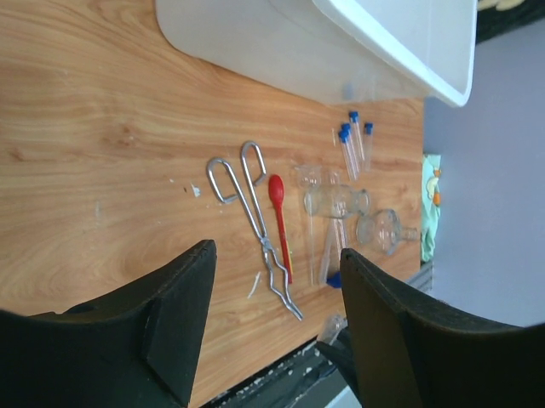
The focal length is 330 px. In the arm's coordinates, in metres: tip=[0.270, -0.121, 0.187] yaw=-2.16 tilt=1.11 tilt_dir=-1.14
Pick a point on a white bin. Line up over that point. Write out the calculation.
White bin: at (328, 51)
Where the gripper would land: (117, 224)
Error right in the picture ≈ 0.111 m
Error up in the picture ≈ 0.145 m
Picture right, in the arm's axes = (cos(yaw), sin(yaw)) = (cos(-2.16), sin(-2.16)) = (-0.556, -0.831)
Picture up, in the arm's axes = (-sin(yaw), cos(yaw)) = (0.831, -0.556)
Move = error right × picture right + error up × picture up = 0.111 × (-0.556, -0.831) + 0.145 × (0.831, -0.556) = (0.059, -0.173) m
New position = tip + move = (0.270, -0.121) + (0.059, -0.173) = (0.329, -0.294) m
Length of the move = √(0.059² + (-0.173)²) = 0.183 m
Lined up already (within 0.02 m)? 0.183 ≥ 0.02, so no
